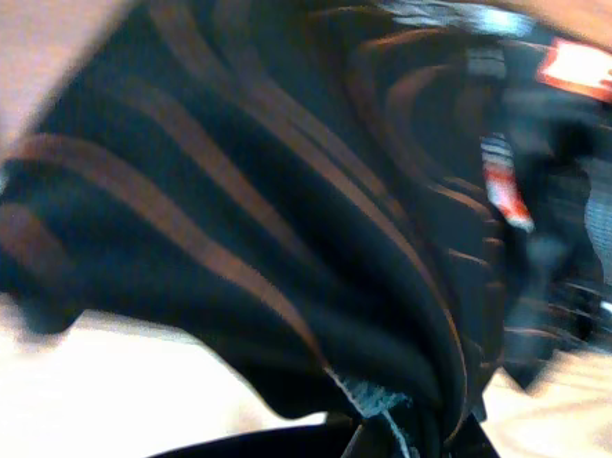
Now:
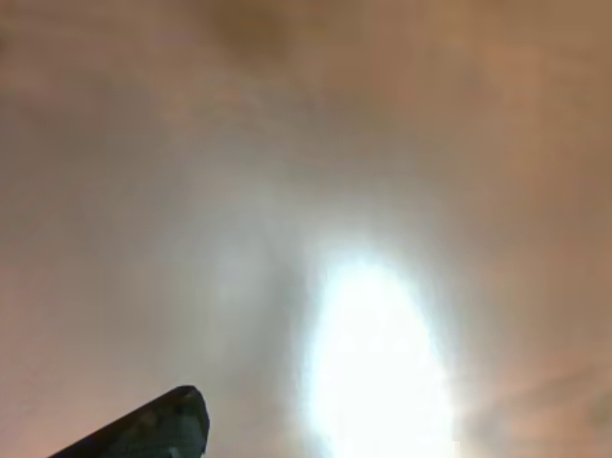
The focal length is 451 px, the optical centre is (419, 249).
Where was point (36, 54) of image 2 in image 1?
out of view
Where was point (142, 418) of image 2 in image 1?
on the gripper
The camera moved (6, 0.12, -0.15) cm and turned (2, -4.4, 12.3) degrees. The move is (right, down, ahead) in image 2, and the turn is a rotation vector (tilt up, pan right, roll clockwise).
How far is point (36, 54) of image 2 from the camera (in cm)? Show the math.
Same point in image 1: out of view, so can't triangulate
Depth by eye ≈ 17.5 cm
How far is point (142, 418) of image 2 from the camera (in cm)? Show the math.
Same point in image 1: it moves with the camera, so can't triangulate
Depth by eye ≈ 7.5 cm
